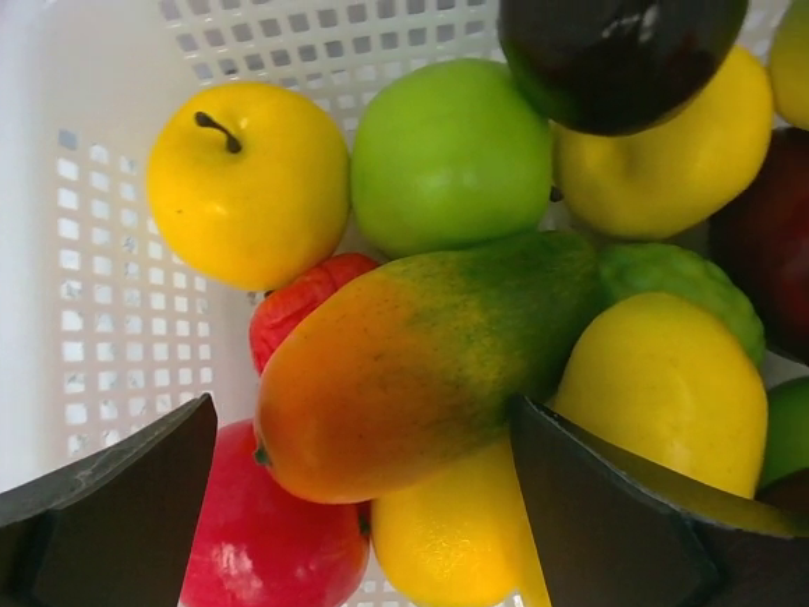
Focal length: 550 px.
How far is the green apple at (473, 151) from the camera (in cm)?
19.2
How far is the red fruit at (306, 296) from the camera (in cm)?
20.2
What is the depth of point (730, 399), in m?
0.128
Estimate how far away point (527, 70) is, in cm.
16.0
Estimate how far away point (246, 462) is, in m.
0.188
